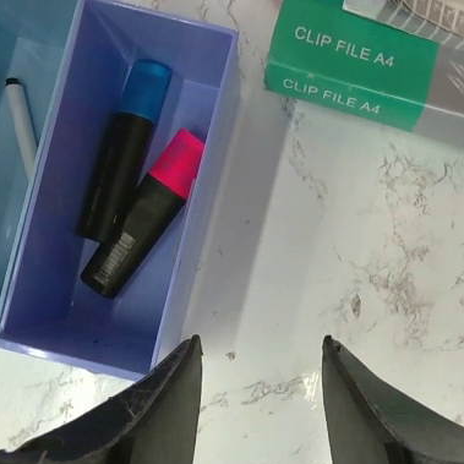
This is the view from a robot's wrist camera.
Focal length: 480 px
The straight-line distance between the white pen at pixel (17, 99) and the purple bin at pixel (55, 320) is 13.4cm.
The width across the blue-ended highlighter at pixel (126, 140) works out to 2.6cm.
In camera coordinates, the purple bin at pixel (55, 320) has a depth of 27.2cm.
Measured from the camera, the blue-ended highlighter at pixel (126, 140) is 26.5cm away.
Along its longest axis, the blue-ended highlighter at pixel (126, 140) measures 10.5cm.
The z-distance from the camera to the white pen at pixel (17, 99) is 28.2cm.
